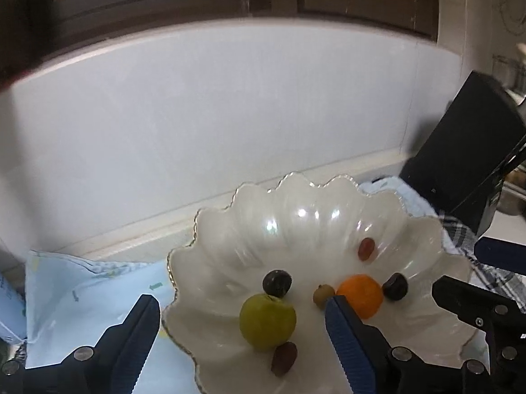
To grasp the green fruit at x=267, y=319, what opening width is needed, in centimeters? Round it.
Looks like 5 centimeters.
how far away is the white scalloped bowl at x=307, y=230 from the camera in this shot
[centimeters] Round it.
Maybe 32 centimeters.
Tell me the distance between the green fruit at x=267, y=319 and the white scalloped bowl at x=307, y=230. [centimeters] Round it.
~14 centimeters
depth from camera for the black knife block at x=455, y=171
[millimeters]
It's 299 millimeters away.
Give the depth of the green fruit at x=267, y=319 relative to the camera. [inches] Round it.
The green fruit at x=267, y=319 sits about 8 inches away.
